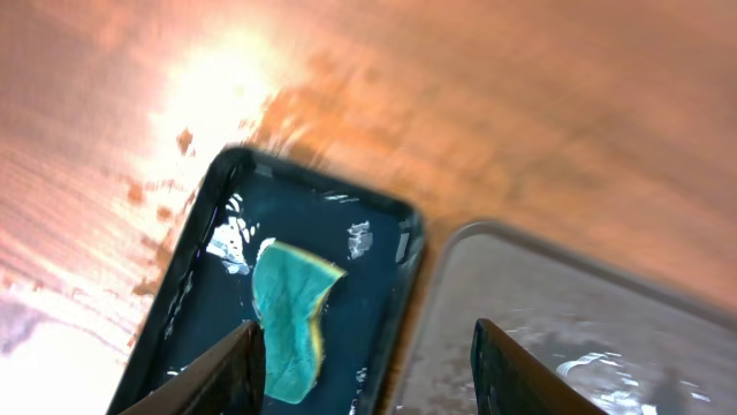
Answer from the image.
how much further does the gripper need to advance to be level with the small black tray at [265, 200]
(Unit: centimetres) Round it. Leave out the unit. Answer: 24
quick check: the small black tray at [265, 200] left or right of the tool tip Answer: left
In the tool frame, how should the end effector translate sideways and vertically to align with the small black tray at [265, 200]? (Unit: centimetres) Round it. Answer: left 9 / down 7
